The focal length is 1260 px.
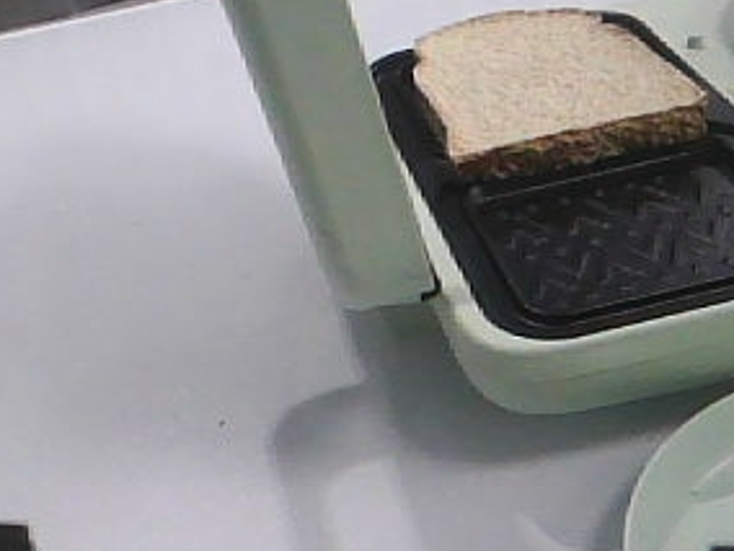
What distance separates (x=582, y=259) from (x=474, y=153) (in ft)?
0.225

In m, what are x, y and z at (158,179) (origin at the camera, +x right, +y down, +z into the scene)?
(-0.111, -0.051, 0.678)

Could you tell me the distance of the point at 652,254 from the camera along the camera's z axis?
46.0 cm

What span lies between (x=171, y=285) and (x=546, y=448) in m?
0.211

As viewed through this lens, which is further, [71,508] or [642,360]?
[71,508]

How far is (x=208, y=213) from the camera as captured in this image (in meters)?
0.642

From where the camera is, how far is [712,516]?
0.416 metres

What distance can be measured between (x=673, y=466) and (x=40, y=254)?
13.64 inches

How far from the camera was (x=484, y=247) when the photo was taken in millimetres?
474

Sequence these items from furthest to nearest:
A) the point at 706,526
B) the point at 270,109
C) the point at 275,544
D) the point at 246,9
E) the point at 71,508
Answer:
the point at 71,508 → the point at 275,544 → the point at 706,526 → the point at 270,109 → the point at 246,9

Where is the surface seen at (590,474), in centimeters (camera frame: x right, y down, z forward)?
(7.9, 7.1, 44.7)

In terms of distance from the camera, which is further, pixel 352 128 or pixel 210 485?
pixel 210 485

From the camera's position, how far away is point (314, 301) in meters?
0.562

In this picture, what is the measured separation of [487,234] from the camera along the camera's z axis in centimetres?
48.2

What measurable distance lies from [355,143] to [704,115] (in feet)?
0.684

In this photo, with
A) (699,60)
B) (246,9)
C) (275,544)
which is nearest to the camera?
(246,9)

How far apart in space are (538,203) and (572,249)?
35mm

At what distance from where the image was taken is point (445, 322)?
44.5cm

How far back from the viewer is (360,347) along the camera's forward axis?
1.732ft

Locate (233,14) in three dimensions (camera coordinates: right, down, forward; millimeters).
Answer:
(-36, -70, 346)

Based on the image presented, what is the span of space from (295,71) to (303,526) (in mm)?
177

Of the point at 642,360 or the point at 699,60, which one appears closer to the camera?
the point at 642,360

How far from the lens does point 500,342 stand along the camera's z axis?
42.2cm
